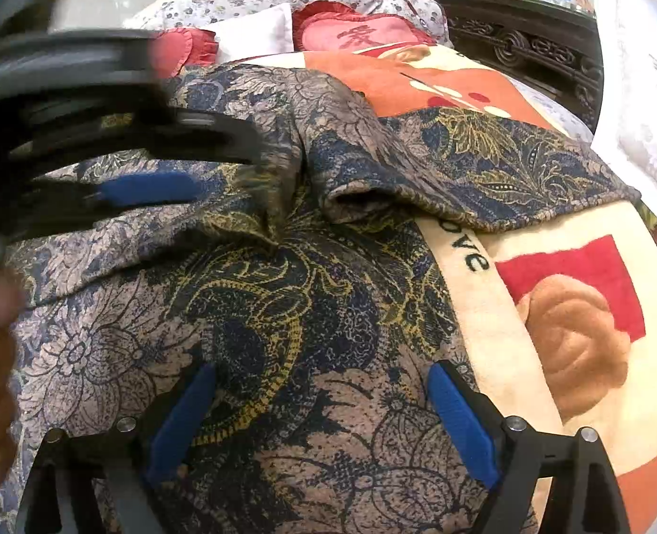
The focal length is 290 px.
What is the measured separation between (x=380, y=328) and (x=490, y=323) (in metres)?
0.064

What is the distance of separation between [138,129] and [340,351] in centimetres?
11.1

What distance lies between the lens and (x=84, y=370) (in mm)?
101

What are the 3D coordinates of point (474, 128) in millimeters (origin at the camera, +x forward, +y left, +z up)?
(219, -131, 126)

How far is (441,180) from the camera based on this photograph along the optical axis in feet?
0.670

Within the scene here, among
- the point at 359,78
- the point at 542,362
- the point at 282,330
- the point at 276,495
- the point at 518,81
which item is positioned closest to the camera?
the point at 276,495

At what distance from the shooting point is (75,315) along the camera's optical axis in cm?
12.4

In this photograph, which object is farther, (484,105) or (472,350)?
(484,105)

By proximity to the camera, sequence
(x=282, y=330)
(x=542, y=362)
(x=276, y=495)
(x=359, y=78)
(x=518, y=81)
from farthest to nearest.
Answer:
(x=518, y=81), (x=359, y=78), (x=542, y=362), (x=282, y=330), (x=276, y=495)

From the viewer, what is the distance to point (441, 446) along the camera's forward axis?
0.080 metres

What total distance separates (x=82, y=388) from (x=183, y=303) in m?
0.073

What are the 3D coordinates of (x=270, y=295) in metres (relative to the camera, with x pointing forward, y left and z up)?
(0.125, 0.025, -0.012)

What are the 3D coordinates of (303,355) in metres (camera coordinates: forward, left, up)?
(0.107, 0.009, -0.033)

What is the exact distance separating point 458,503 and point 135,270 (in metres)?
0.184

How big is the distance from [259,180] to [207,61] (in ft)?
2.099

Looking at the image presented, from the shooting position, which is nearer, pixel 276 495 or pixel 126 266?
pixel 276 495

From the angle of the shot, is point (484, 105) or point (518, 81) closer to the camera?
point (484, 105)

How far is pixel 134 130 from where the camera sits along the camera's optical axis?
7.7cm

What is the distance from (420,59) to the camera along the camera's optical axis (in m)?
0.364

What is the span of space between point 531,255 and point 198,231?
21.2 cm

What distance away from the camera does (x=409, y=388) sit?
3.77 inches

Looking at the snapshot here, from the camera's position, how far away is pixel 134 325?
118 mm

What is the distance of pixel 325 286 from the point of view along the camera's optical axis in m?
0.126
